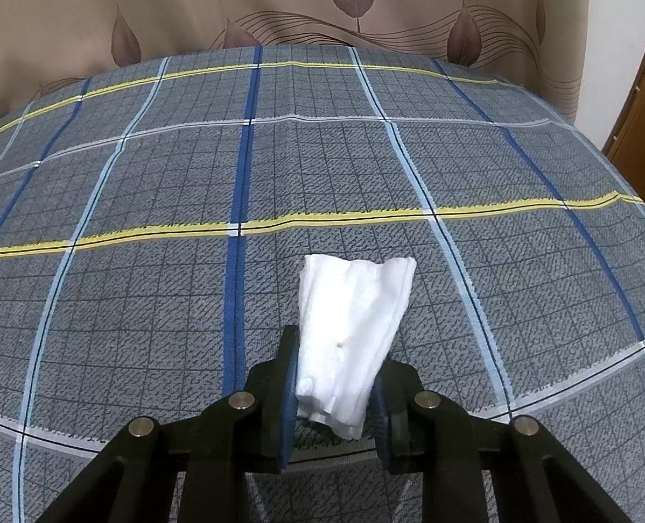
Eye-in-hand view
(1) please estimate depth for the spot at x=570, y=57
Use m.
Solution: 0.249
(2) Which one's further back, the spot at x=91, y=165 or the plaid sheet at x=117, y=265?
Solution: spot at x=91, y=165
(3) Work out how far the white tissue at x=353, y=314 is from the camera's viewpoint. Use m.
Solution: 0.110
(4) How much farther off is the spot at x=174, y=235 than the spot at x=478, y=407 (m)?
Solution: 0.051
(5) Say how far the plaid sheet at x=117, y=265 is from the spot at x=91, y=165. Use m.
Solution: 0.117
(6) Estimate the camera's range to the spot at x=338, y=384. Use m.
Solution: 0.097
